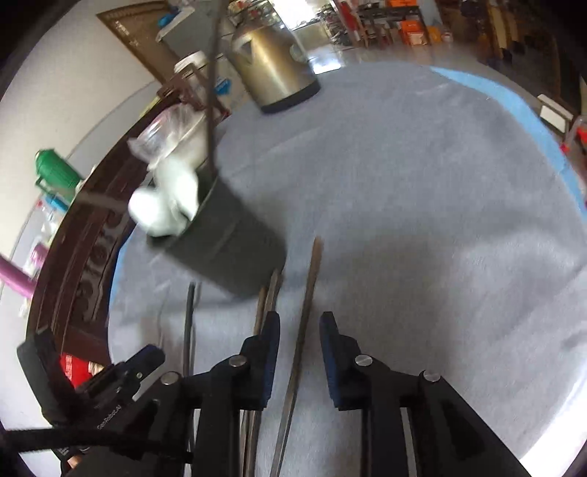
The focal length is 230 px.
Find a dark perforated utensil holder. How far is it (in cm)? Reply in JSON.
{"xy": [227, 246], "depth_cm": 14.1}
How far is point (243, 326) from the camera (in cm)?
17.8
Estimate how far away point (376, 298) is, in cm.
14.2
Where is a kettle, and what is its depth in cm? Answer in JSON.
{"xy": [278, 76], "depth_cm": 32.4}
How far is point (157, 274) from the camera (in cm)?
28.8
